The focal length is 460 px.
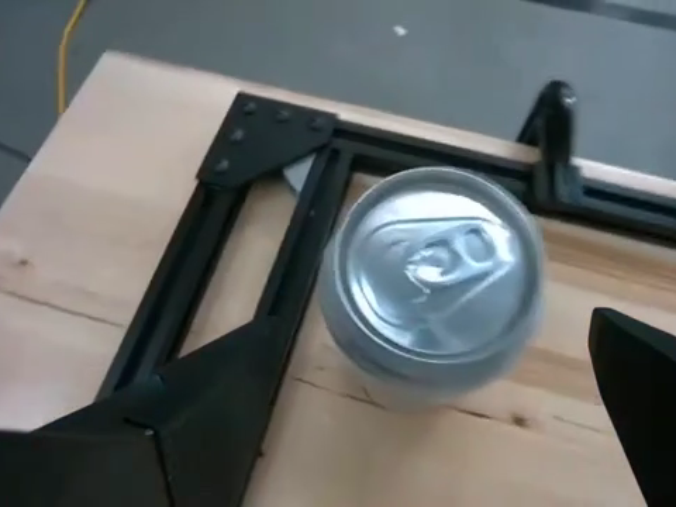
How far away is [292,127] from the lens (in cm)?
25.7

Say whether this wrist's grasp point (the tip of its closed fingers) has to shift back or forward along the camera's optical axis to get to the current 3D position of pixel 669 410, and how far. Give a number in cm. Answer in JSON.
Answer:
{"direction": "back", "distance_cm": 3.6}

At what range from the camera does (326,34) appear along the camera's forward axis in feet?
4.25

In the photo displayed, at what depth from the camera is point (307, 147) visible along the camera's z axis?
0.25 metres

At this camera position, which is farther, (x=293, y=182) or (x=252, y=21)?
(x=252, y=21)

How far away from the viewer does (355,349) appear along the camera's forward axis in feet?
0.40

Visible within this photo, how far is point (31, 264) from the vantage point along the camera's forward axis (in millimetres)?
256

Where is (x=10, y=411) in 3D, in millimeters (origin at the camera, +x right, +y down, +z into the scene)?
(-154, 75, 229)

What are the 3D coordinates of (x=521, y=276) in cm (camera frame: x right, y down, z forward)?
(4.9, 0.6, 11.8)

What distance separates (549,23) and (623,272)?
1.31 m

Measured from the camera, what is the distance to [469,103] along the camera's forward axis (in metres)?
1.18

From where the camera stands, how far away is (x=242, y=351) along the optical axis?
0.281ft

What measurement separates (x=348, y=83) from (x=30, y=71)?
0.85 m

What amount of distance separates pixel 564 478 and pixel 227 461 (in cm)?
18.7

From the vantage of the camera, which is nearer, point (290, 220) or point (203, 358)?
point (203, 358)

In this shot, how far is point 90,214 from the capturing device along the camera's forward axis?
0.26m

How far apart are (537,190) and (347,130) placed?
0.11 m

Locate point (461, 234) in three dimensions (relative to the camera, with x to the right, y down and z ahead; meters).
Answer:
(0.034, -0.005, 0.122)

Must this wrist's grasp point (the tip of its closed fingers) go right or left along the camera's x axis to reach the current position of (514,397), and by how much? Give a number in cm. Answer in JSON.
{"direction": "right", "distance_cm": 6.6}

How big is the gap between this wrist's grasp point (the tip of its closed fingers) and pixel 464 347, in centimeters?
1.3

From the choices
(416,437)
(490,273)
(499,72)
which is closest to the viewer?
(490,273)

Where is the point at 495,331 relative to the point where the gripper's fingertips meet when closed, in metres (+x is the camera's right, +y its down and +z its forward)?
(0.020, 0.000, 0.007)

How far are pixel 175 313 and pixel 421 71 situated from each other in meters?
1.17

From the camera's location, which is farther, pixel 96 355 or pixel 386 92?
pixel 386 92

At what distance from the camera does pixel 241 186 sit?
0.25m

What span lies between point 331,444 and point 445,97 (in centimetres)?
113.2

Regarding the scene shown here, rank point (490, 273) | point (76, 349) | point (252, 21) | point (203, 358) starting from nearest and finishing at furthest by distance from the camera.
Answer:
point (203, 358), point (490, 273), point (76, 349), point (252, 21)
